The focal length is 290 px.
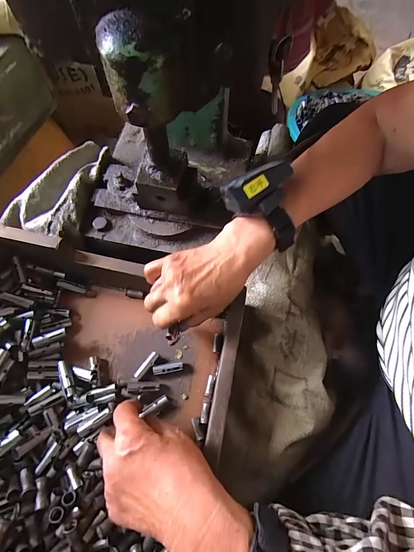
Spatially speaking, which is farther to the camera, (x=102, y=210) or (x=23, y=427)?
(x=102, y=210)

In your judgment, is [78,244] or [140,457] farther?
[78,244]

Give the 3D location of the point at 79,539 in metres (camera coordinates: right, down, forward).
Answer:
(-0.115, 0.239, 0.262)

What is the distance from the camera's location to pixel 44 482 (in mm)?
274

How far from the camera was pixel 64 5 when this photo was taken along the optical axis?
8.67 inches

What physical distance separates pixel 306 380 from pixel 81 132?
0.68m

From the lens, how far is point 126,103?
0.25 meters

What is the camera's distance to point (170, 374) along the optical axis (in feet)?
1.19

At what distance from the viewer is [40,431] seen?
30.9 cm

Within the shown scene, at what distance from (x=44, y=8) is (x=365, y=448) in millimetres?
519

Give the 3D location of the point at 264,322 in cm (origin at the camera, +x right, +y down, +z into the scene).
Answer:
(7.8, 6.3, 39.3)

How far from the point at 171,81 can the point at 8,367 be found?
1.103 feet

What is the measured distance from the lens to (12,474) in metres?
0.28

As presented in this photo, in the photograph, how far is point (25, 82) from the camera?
489 millimetres

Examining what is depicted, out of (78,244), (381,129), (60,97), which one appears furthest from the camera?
(60,97)

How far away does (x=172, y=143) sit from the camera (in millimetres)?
454

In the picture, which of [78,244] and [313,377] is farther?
[78,244]

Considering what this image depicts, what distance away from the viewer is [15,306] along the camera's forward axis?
1.205ft

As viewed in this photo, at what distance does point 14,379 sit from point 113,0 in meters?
0.37

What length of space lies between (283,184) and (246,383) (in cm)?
23.8

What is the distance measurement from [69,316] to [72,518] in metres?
0.22

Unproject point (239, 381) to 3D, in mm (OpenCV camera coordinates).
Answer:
(40, 133, 365)

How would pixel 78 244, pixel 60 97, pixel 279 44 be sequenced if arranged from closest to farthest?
1. pixel 279 44
2. pixel 78 244
3. pixel 60 97
